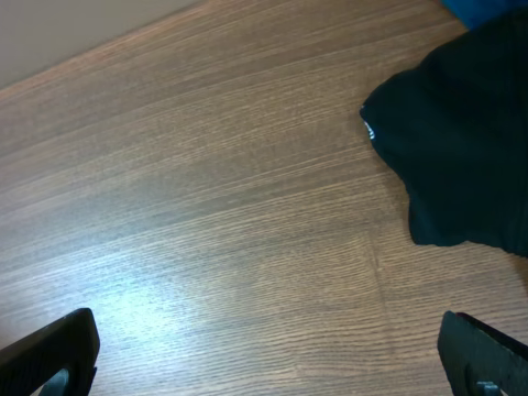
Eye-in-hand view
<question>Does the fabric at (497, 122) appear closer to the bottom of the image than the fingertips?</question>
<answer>No.</answer>
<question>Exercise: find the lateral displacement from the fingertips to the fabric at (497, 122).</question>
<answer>Best guess: 6.3 in to the right.</answer>
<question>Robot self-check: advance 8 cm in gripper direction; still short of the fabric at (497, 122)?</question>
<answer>yes</answer>
